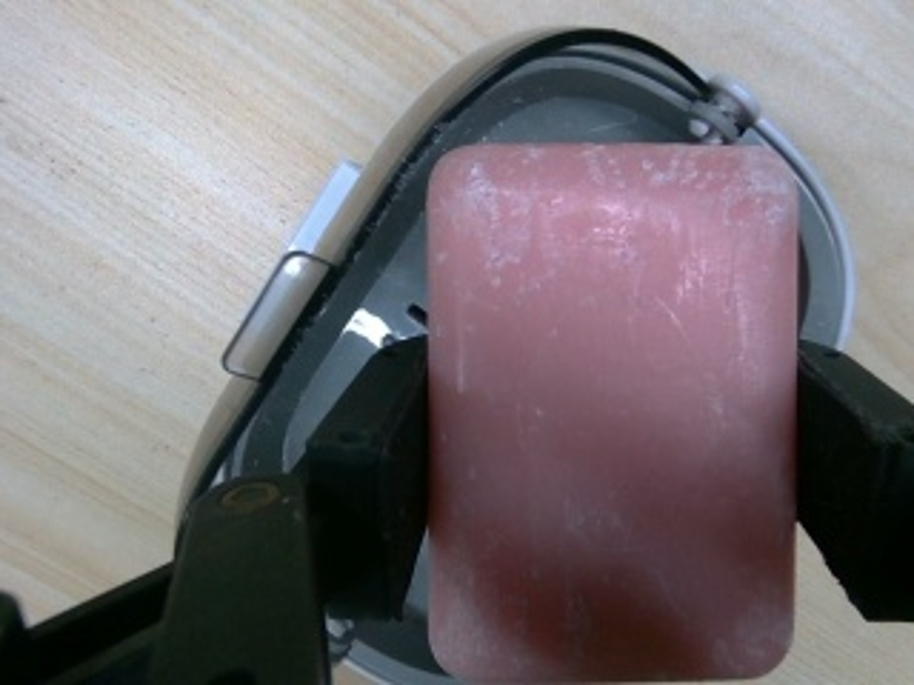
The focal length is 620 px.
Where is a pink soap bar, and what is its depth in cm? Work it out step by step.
Pixel: (615, 249)
Opposite edges: (432, 413), (792, 413)
Apparent size = 792 - 432 = 360 px
Physical size ≈ 4.9 cm
Depth = focal length × physical size / apparent size = 620 × 4.9 / 360 = 8.4 cm
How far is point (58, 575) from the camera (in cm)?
16.8
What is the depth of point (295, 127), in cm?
14.3
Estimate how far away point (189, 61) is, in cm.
13.8
